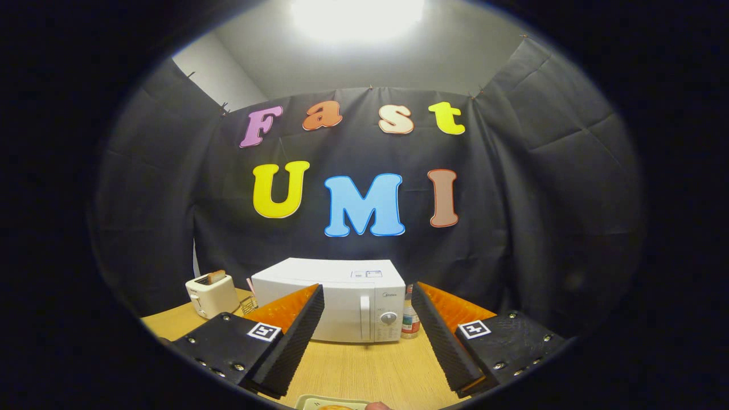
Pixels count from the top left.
point <511, 300> or point <485, 95> nearer to camera -> point <511, 300>
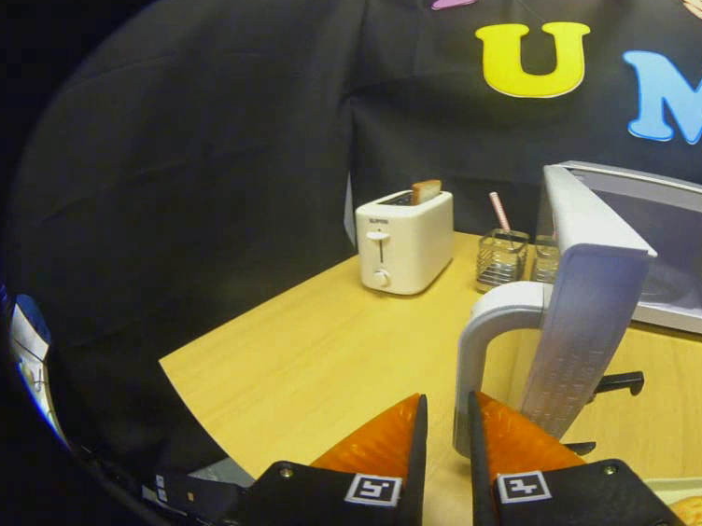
point <542, 143> or point <212, 180> nearer to camera -> point <542, 143>
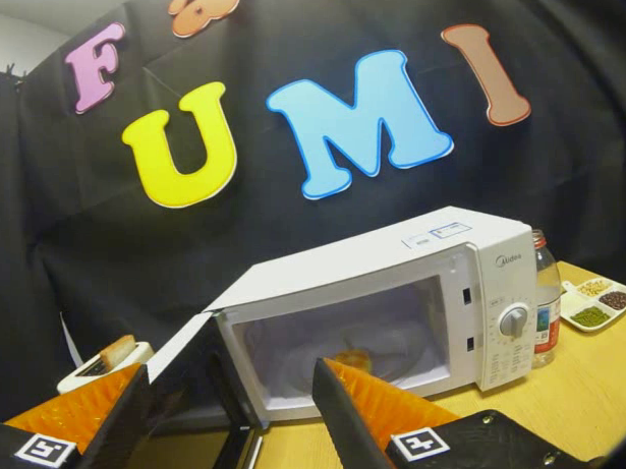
point <189, 0> or point <0, 345> nearer to camera -> point <0, 345>
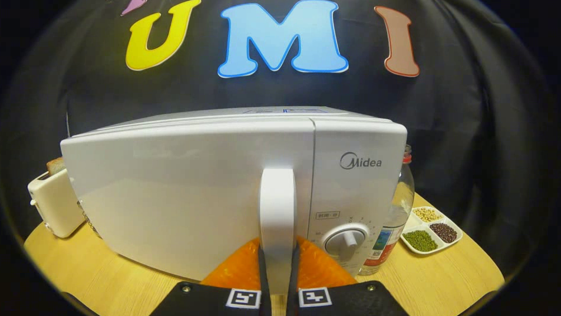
point <363, 280> or point <165, 95> nearer to camera -> point <363, 280>
